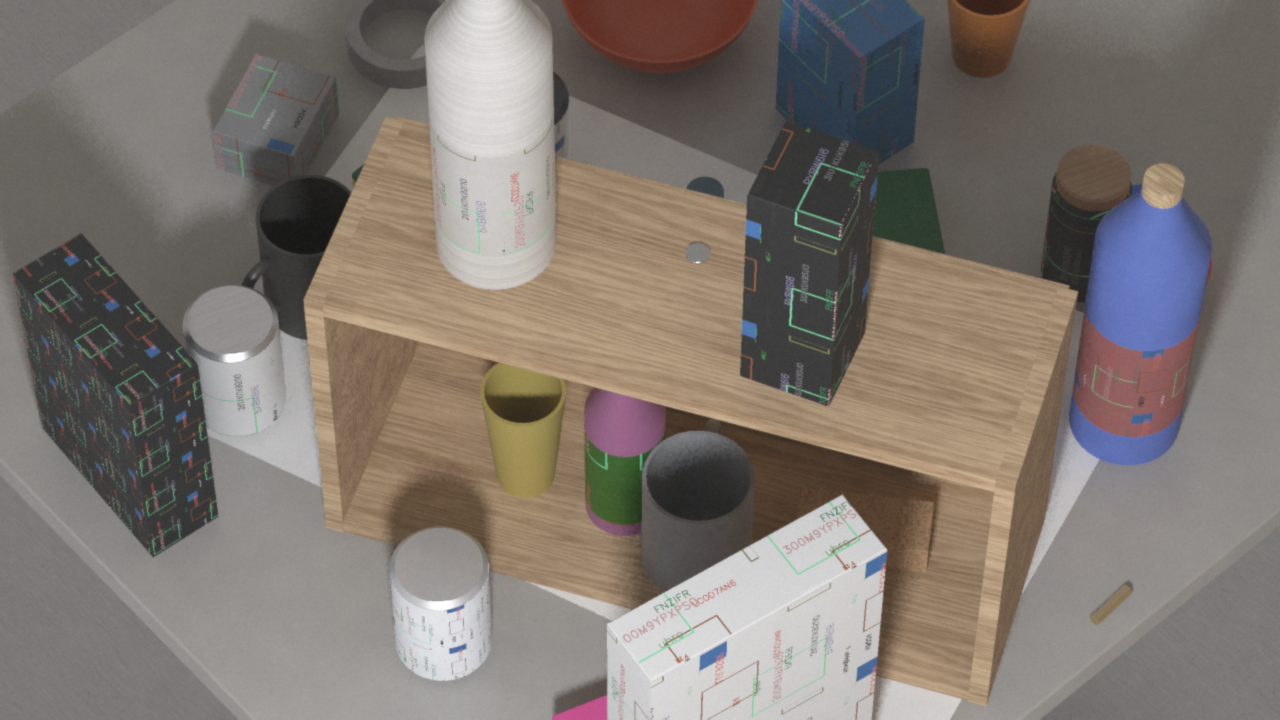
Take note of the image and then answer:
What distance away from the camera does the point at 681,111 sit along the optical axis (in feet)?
11.950

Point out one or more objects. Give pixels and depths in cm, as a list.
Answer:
- mug (694, 504): 338.1 cm

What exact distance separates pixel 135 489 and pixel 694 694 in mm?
534

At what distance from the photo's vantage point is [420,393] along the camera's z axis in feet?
11.334

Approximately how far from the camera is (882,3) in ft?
11.487

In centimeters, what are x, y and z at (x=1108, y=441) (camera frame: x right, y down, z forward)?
(36.7, 6.4, 341.4)

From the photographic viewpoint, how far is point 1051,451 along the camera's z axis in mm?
3297

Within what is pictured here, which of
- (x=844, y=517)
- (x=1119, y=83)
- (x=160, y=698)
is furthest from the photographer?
(x=160, y=698)

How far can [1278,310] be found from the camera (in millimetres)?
3525

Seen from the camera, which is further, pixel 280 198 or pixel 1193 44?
pixel 1193 44

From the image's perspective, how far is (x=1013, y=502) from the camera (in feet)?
10.103

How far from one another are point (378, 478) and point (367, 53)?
423 mm

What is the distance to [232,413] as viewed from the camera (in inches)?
134.49

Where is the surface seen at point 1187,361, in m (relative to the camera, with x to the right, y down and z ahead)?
(0.421, 0.001, 3.352)

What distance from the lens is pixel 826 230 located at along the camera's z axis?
9.637 ft

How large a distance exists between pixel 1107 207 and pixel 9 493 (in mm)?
1349

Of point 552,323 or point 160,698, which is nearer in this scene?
point 552,323

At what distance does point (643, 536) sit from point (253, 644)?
310 mm
